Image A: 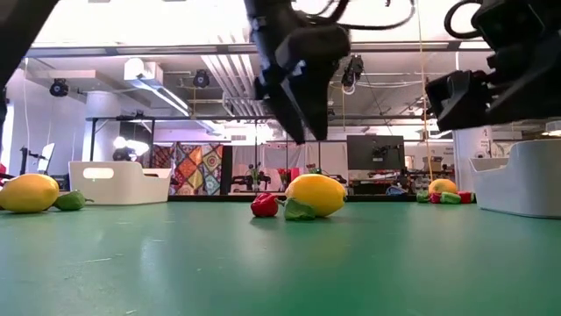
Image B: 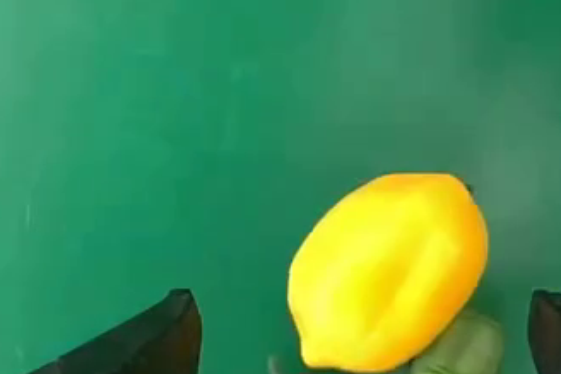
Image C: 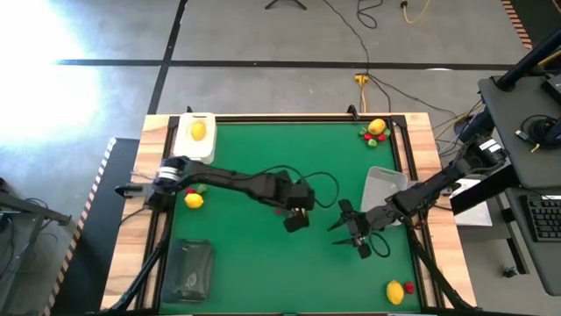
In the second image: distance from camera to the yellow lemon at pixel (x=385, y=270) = 13 centimeters
